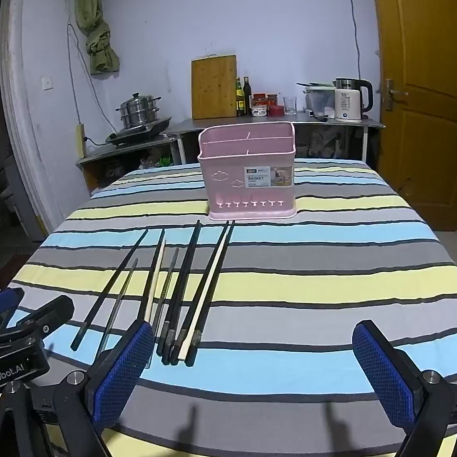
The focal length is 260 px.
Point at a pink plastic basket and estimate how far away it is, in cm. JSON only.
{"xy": [247, 162], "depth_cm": 35.4}
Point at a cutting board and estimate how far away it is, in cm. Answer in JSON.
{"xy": [214, 74], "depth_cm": 134.6}
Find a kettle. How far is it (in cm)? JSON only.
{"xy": [351, 110], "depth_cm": 106.1}
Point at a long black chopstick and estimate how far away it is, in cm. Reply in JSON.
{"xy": [78, 339], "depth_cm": 23.3}
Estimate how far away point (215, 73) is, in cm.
134.2
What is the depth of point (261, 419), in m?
0.167
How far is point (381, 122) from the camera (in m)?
1.168
